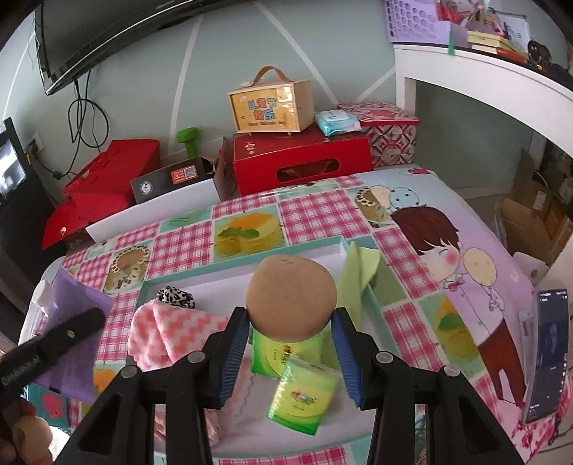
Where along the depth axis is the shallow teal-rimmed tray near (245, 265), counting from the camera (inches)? It's roughly 11.9 in from the lens.
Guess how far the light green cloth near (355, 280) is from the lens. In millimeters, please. 240 mm.
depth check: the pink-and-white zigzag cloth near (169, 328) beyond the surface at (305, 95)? no
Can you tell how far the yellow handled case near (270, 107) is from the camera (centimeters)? The yellow handled case near (270, 107) sits about 53.9 cm away.
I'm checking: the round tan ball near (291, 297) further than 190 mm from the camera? no
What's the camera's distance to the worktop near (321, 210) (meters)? Its depth is about 0.387 m.
